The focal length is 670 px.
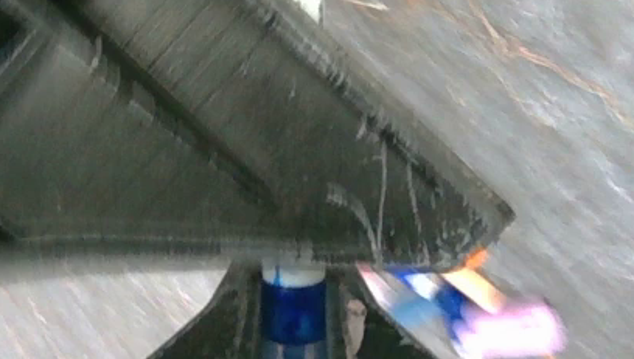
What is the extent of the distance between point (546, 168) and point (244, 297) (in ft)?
0.743

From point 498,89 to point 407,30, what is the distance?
4.8 cm

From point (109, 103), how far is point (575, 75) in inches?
9.08

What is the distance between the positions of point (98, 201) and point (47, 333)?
0.455m

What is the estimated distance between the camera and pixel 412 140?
11.7cm

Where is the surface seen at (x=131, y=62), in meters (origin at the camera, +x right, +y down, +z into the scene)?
(-0.029, -0.018, 0.103)

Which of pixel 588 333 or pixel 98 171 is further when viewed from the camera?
pixel 588 333

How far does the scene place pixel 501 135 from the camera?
0.307 m

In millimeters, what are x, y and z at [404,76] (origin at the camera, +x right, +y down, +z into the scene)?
(41, -48, 315)

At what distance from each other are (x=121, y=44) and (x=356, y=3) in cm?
22.3

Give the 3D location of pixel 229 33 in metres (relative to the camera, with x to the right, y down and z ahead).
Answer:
(-0.014, -0.023, 0.105)

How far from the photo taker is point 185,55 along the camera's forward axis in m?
0.105

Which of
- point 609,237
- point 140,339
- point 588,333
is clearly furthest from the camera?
point 140,339

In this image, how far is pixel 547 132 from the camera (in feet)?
0.979

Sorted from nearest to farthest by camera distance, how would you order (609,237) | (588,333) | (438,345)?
(609,237) → (588,333) → (438,345)

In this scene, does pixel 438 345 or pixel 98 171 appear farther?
pixel 438 345

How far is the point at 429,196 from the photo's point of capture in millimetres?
116

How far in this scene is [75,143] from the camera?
0.348ft

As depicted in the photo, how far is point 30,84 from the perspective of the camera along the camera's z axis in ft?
0.330

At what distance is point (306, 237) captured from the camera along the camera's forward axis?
0.118 metres

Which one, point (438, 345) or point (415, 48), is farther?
point (438, 345)

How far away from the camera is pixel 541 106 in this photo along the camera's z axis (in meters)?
0.295
